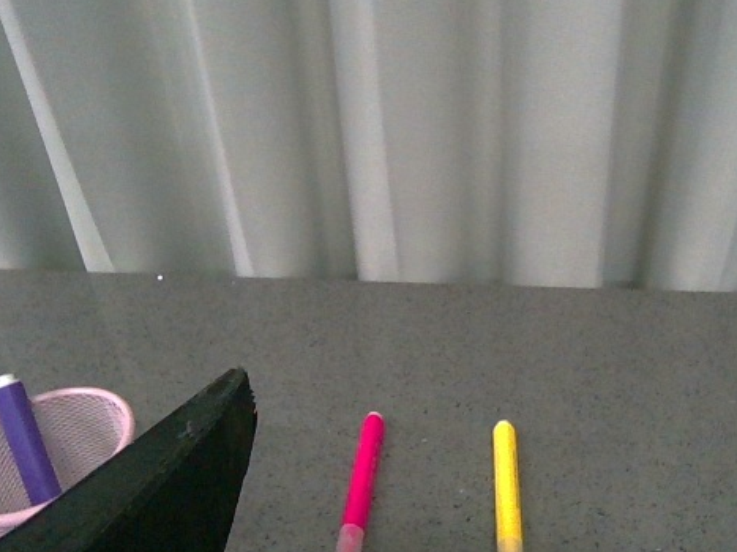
Give the distance from the end effector fingertips to the purple pen at column 10, row 396. (in centimetres) Roughly is fine. Digits only.
35
Give the distance from the end effector fingertips to the pink pen at column 371, row 440. (in centimetres) Roughly is fine. Digits only.
37
